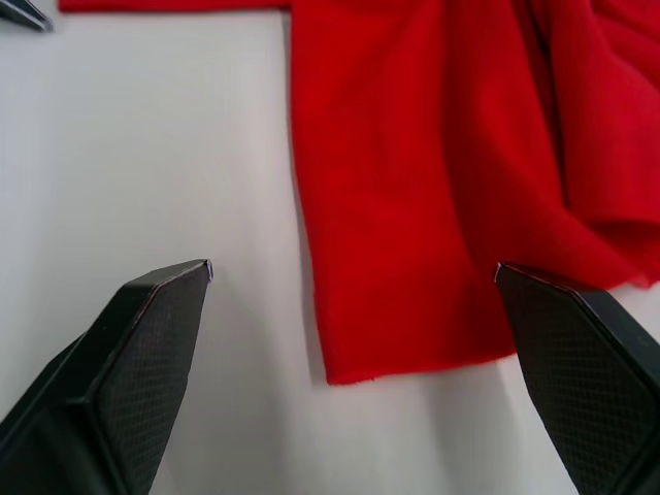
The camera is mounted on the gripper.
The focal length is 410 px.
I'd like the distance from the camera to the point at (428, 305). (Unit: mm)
Around 104mm.
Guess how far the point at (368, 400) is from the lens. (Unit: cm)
Around 9.7cm.
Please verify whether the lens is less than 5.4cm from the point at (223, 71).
Nope.
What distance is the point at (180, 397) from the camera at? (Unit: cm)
Around 8.2cm.
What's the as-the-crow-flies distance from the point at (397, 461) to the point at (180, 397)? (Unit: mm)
Around 51mm.
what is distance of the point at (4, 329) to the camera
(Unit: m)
Around 0.096m.
